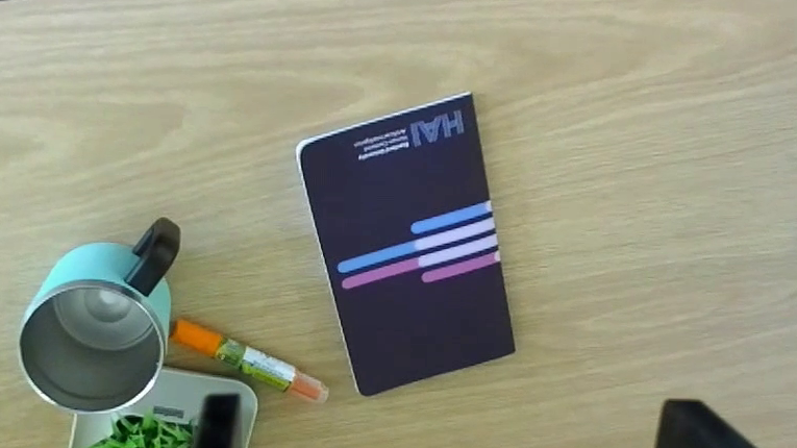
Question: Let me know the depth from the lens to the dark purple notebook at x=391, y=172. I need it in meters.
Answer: 0.549 m

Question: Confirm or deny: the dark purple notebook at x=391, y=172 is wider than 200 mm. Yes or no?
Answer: no

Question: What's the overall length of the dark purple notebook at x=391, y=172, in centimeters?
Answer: 20.4 cm

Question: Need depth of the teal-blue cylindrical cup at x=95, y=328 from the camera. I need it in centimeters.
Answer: 57.6 cm

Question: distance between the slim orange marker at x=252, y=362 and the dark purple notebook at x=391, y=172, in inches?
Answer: 6.9 in

